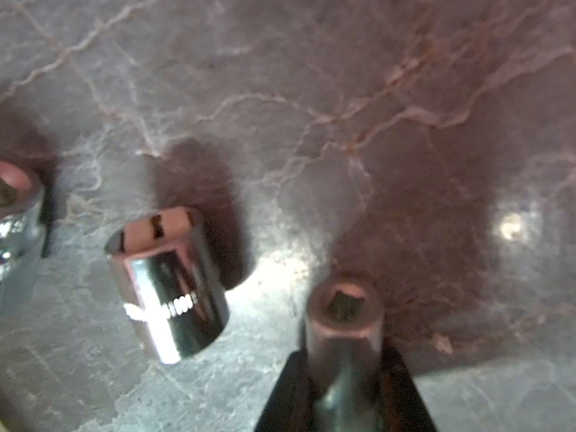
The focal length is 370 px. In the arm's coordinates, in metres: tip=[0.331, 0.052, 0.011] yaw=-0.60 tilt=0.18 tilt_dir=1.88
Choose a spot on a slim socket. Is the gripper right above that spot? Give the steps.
Slim socket: pixel (345, 315)
Going straight down, the gripper lands at: (343, 376)
Offset right in the picture ~ 0.001 m
Offset up in the picture ~ 0.025 m
Picture right, in the arm's axes = (cos(yaw), sin(yaw)) = (cos(-0.60), sin(-0.60)) = (0.825, -0.565)
Picture up, in the arm's axes = (-sin(yaw), cos(yaw)) = (0.565, 0.825)
Move = offset right * picture right + offset up * picture up = 0.001 * (0.825, -0.565) + 0.025 * (0.565, 0.825) = (0.015, 0.020) m
Goal = tip + move = (0.331, 0.052) + (0.015, 0.020) = (0.346, 0.072) m
Length of the move = sqrt(0.015**2 + 0.020**2) = 0.025 m
Lined up (within 0.02 m)? 0.025 >= 0.02, so no
